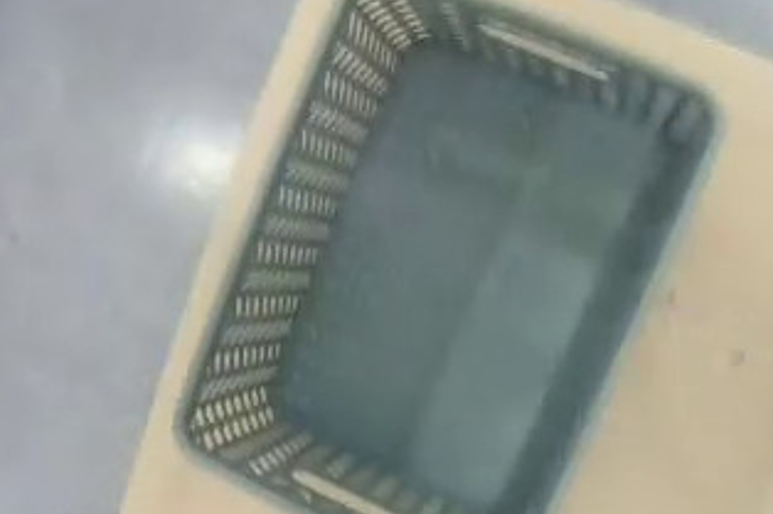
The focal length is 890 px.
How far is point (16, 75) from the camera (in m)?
1.612
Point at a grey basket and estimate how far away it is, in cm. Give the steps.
Pixel: (476, 197)
Endpoints: (263, 196), (617, 353)
Size in pixels = sqrt((617 - 263)**2 + (353 - 196)**2) = 387 px
Physical size ~ 24.3 cm
Depth = focal length * physical size / size in pixels = 890 * 24.3 / 387 = 55.9 cm
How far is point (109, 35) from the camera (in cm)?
156.7
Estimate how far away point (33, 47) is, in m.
1.600
